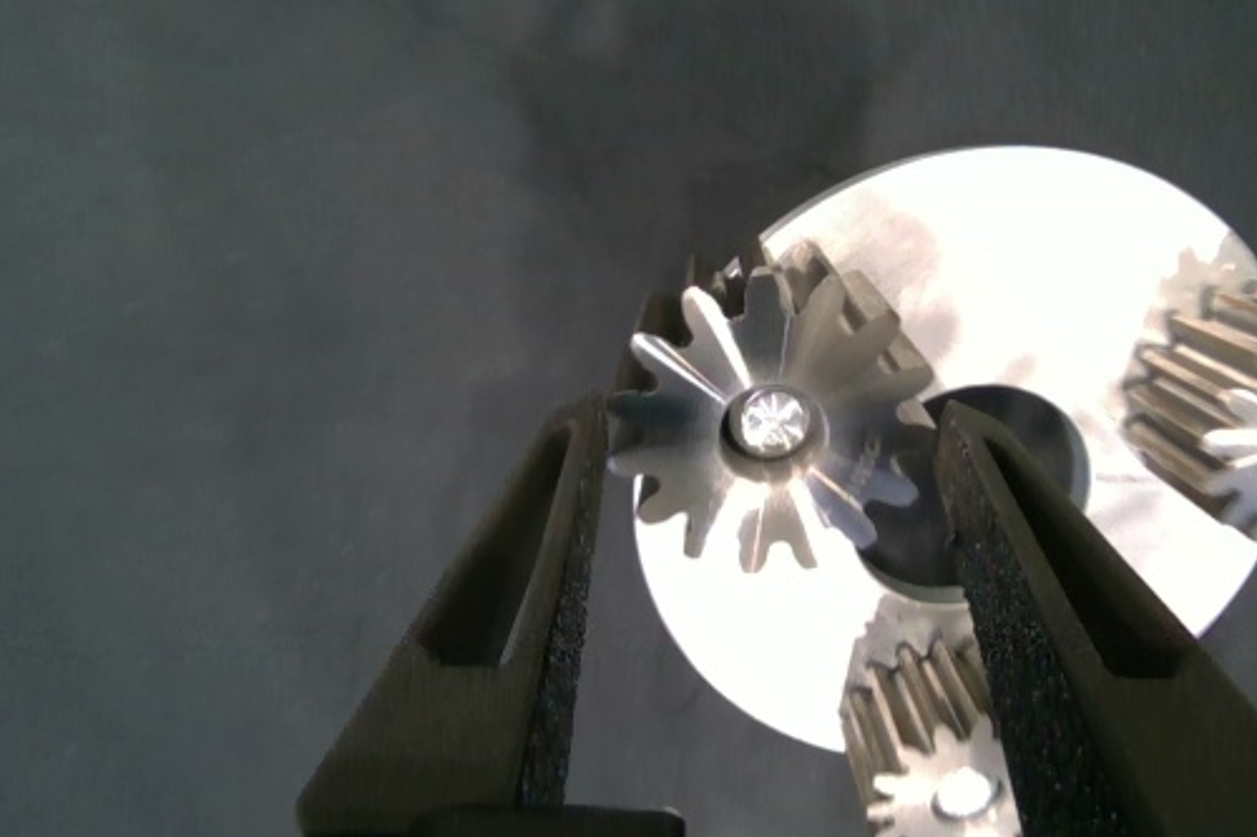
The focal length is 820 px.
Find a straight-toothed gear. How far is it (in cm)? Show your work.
Position in the image: (765, 423)
Opposite edges: (628, 474), (922, 362)
Span in pixels = √((922 - 628)² + (474 - 362)²) = 315 px
Physical span ≈ 4.6 cm
Distance from the camera = focal length × physical span / span in pixels = 820 × 4.6 / 315 = 12.0 cm
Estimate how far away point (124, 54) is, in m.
0.132
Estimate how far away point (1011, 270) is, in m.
0.147
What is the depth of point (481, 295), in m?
0.151
